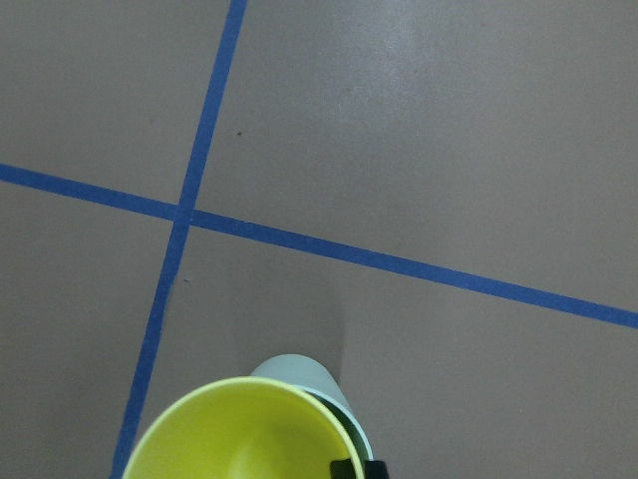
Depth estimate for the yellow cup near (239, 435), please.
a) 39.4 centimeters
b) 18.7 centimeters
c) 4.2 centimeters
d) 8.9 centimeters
b
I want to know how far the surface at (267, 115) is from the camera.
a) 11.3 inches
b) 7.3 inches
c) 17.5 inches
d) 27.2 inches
a
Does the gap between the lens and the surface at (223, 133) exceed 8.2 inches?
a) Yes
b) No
a
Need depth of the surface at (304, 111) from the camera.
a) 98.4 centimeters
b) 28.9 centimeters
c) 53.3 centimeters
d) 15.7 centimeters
b
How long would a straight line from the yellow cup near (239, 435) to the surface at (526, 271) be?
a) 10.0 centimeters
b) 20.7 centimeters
b
